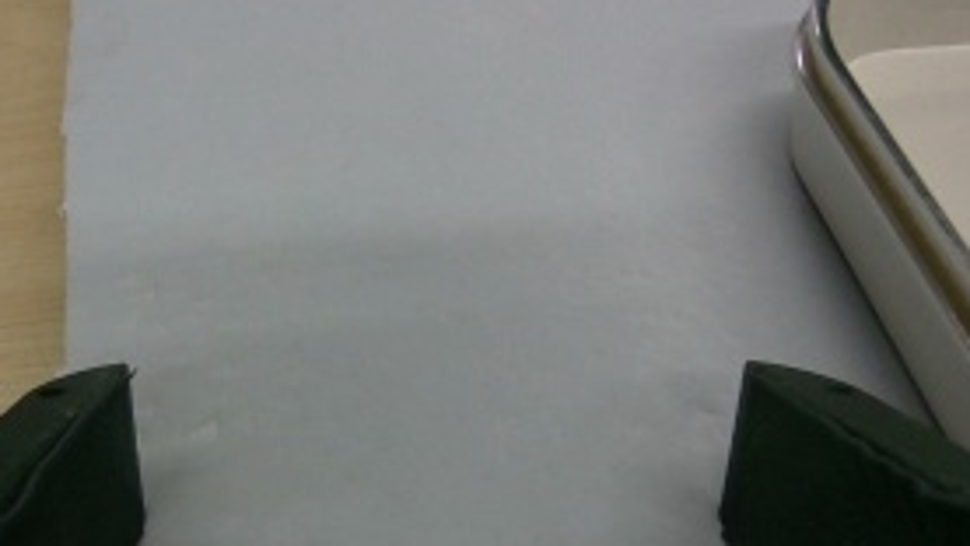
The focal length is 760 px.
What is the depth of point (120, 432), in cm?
8.7
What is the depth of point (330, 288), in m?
0.13
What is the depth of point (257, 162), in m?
0.14
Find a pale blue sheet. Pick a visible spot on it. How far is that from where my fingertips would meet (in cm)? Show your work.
Where the fingertips would meet: at (439, 404), depth ~ 11.4 cm
Pale blue sheet: at (421, 197), depth ~ 13.7 cm
Forward = object depth - fingertip depth = 13.7 - 11.4 = 2.3 cm
Right of the fingertips ~ -0.1 cm
Down from the fingertips ~ -3.6 cm
Straight-line distance = sqrt(forward**2 + right**2 + down**2) = sqrt(2.3**2 + (-0.1)**2 + (-3.6)**2) = 4.3 cm
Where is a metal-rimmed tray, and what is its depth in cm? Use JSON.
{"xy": [894, 232], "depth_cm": 10.4}
